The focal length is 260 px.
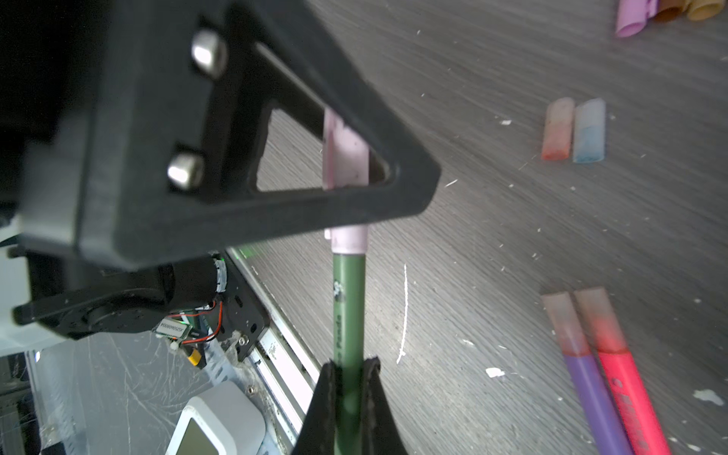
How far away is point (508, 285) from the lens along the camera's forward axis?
19.0cm

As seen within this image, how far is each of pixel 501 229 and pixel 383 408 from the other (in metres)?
0.171

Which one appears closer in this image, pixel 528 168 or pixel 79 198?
pixel 79 198

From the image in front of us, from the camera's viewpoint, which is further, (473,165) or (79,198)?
(473,165)

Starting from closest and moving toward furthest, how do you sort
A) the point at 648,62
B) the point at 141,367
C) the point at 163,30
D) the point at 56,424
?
the point at 163,30
the point at 648,62
the point at 141,367
the point at 56,424

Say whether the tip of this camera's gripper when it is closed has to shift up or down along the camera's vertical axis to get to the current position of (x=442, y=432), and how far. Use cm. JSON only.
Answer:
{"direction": "down", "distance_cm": 9.9}

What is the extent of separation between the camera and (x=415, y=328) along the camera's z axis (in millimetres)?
216

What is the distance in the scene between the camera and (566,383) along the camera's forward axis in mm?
171

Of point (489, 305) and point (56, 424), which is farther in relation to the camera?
point (56, 424)

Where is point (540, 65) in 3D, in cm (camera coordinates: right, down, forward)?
(14.6, -11.7, 19.2)

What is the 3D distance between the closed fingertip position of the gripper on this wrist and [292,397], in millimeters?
209

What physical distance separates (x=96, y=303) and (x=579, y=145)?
0.360 meters

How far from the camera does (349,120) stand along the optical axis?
66 millimetres

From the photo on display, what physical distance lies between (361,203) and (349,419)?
0.054m

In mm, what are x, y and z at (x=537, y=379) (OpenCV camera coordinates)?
(132, 98, 178)

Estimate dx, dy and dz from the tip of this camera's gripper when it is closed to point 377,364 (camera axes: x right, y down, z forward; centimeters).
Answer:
(1.1, -0.6, -0.4)

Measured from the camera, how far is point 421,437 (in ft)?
0.678

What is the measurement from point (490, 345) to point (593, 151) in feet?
0.466

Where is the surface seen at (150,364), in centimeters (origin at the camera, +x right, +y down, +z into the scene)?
(-28.2, 18.0, 36.3)

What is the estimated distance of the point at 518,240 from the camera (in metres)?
0.190

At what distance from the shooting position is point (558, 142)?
0.569ft

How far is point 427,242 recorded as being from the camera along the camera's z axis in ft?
0.714

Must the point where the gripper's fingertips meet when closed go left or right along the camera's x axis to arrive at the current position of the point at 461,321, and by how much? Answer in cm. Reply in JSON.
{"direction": "right", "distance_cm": 9.0}

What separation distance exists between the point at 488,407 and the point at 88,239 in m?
0.241

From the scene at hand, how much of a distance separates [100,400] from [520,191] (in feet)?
2.119

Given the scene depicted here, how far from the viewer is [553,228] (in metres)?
0.181

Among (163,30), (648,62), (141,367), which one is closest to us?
(163,30)
